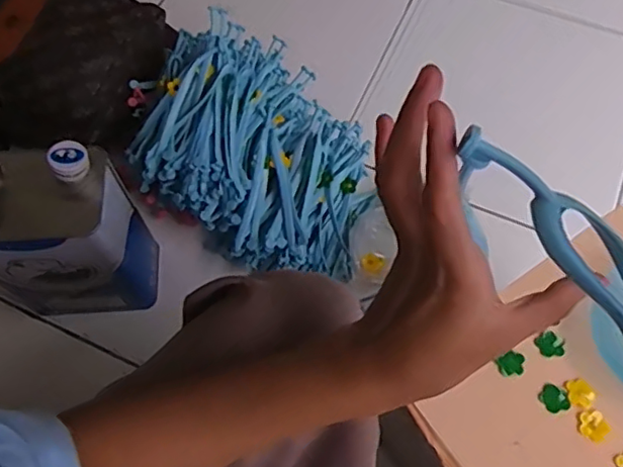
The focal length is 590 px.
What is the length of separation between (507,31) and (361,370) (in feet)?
2.743

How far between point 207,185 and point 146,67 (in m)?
0.222

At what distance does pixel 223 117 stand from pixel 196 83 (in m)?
0.052

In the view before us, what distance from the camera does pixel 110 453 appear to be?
1.049ft

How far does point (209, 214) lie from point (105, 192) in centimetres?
17.9

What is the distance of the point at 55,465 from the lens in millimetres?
293

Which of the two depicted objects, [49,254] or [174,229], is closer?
[49,254]

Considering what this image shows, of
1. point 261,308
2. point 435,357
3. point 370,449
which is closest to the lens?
point 435,357

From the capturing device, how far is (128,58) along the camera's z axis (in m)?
0.789

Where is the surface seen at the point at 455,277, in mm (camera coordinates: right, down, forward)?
(61, 19, 254)

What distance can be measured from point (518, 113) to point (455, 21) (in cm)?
18.2

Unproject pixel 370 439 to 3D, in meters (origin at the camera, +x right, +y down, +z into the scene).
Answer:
(0.041, 0.145, 0.419)

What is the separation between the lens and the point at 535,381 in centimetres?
50.5

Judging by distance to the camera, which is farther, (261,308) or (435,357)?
(261,308)

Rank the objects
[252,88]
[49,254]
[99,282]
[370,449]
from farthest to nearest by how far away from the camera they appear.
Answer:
[252,88] > [99,282] > [49,254] > [370,449]

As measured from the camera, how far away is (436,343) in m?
0.276

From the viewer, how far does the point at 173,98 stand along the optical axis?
2.369ft

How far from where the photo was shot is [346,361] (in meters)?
0.301

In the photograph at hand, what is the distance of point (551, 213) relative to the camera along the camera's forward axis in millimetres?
214

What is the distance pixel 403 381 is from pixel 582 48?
847 mm

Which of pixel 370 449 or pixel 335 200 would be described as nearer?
pixel 370 449

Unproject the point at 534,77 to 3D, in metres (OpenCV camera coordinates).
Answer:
(0.352, -0.248, 0.956)

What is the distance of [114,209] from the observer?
61.4 cm
